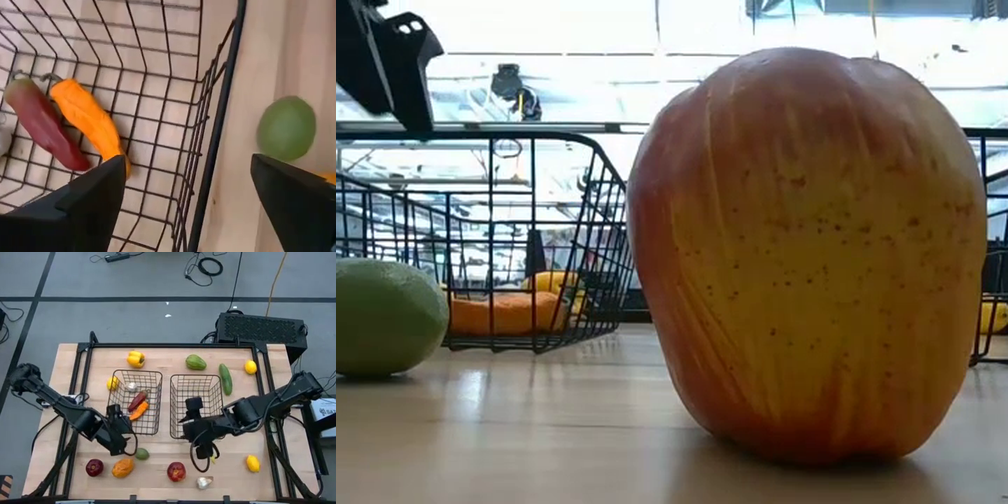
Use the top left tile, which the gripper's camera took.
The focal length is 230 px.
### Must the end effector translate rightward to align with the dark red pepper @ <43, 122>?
No

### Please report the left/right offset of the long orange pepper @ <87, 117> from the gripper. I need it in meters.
Left 0.090 m

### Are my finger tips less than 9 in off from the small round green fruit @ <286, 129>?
Yes

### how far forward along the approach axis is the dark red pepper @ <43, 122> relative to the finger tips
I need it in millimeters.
122 mm

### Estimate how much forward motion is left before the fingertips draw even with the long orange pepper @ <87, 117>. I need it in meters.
0.119 m

